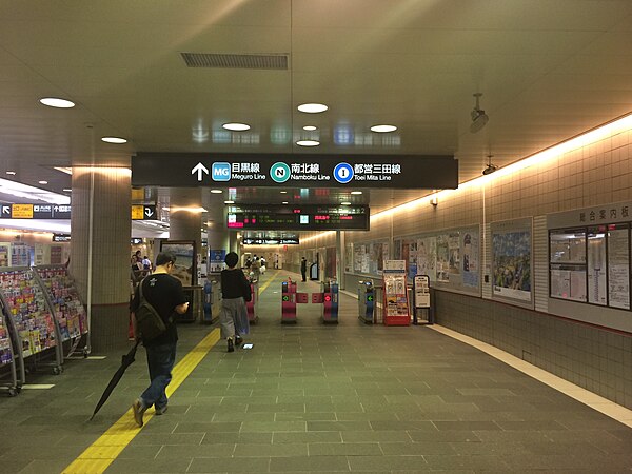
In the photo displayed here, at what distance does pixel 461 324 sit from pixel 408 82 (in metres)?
6.86

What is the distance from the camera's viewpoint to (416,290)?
1155cm

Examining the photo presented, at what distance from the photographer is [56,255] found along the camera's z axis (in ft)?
32.1

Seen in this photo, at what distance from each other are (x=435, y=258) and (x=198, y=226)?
307 inches

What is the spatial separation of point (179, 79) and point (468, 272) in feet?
23.8

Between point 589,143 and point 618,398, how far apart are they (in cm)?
300

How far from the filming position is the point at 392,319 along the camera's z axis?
11344 mm

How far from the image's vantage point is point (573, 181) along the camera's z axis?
6371mm

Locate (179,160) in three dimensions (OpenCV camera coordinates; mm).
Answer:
(-1863, -1043, 6699)

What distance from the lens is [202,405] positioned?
519cm

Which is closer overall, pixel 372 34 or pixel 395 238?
pixel 372 34

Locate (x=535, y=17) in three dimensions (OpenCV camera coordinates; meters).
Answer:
(1.40, -1.40, 3.13)

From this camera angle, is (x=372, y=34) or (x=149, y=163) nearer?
(x=372, y=34)

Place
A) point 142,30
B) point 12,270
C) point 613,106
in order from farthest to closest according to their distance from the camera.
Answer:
point 12,270 → point 613,106 → point 142,30

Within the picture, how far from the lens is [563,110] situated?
5.10 m

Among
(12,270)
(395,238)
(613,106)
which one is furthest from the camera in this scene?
(395,238)

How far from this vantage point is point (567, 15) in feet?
10.2

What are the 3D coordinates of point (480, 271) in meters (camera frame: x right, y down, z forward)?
(3.10, 0.64, 9.21)

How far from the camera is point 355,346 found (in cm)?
873

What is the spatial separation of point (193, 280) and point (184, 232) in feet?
10.5

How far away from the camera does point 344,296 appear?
63.0 ft

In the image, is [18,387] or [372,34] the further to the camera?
[18,387]

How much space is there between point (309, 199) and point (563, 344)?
827 cm
